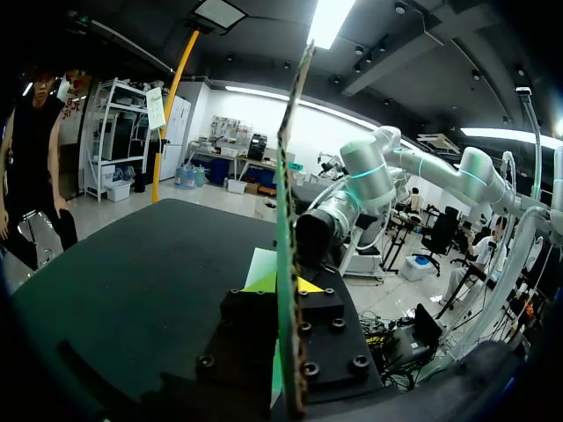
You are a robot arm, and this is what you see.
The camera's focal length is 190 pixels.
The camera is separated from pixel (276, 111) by 14.8 feet.
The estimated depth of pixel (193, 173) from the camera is 11.1 feet.
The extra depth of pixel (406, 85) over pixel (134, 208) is 2.3 feet.
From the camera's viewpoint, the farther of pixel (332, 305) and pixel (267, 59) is pixel (267, 59).
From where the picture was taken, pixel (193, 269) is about 1.1 feet away.
